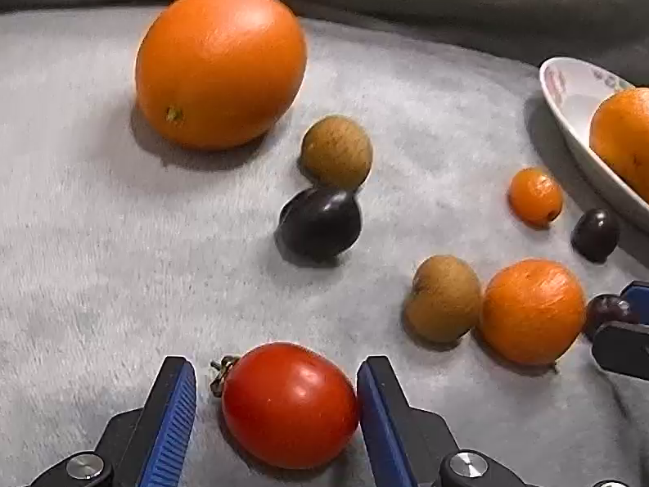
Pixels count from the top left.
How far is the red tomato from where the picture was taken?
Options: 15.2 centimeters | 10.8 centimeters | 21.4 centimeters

10.8 centimeters

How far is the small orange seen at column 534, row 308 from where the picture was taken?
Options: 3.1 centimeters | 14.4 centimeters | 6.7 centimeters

14.4 centimeters

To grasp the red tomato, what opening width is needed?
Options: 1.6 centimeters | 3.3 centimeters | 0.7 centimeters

3.3 centimeters

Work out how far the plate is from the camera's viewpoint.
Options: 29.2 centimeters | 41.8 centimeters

29.2 centimeters

